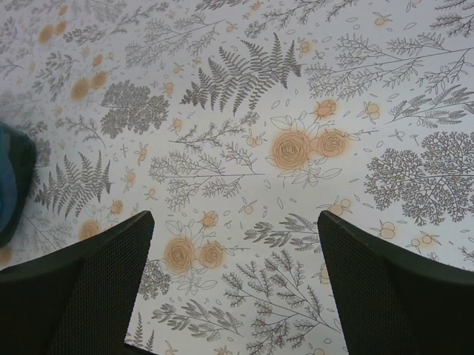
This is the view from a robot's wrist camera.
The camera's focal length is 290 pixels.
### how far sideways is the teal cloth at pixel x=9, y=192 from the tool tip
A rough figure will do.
left 32 centimetres

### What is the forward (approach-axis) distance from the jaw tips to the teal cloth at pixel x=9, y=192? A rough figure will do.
17 centimetres

